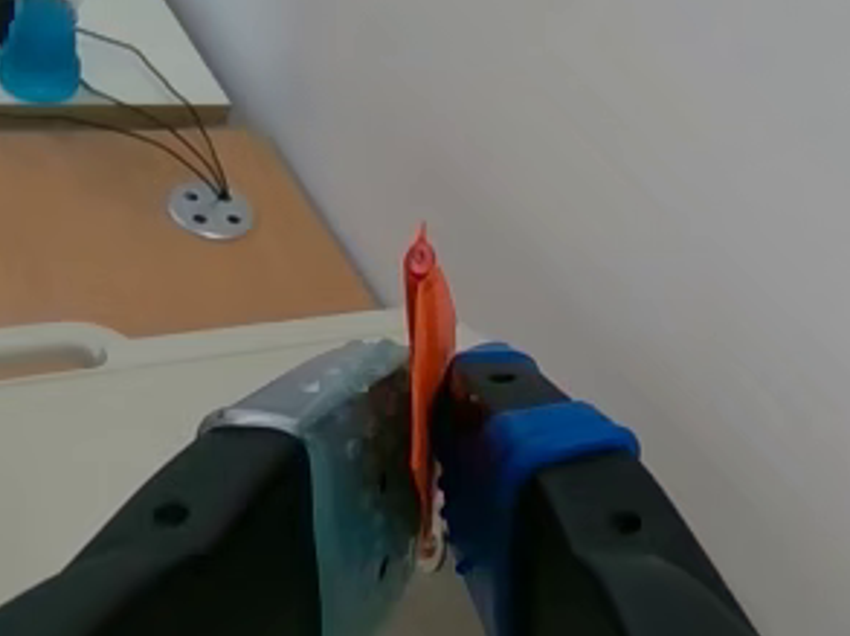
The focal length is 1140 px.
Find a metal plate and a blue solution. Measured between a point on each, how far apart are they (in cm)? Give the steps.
Metal plate: at (198, 210), depth ≈ 98.3 cm
Blue solution: at (39, 62), depth ≈ 98.3 cm
Gap across the image ≈ 19.1 cm
Depth gap = 98.3 − 98.3 = 0.0 cm
Distance = √(gap across the image² + depth gap²) = √(19.1² + 0.0²) = 19.1 cm
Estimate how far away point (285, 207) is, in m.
1.037
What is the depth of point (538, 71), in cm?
79.7
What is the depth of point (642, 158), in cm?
73.3
